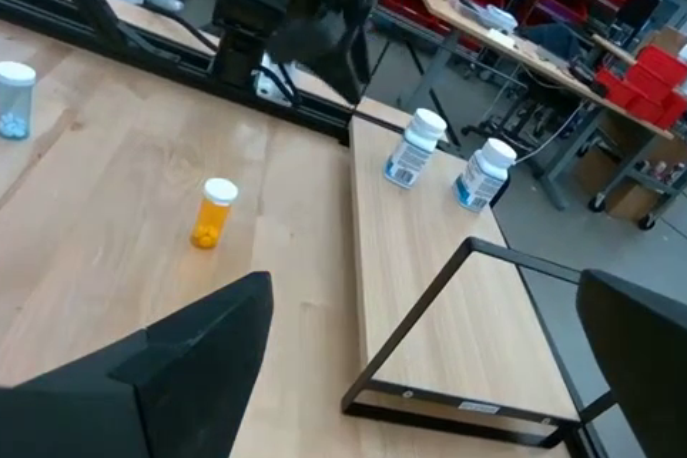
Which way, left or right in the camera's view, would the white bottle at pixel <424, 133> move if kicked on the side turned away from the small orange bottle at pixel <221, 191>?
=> left
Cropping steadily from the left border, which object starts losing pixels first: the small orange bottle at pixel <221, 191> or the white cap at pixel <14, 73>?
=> the white cap
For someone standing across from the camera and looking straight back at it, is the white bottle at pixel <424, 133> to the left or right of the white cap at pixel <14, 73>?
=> left
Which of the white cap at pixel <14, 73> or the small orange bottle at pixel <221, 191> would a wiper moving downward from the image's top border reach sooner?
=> the white cap
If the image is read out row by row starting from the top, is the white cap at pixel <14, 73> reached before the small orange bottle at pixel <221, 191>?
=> yes
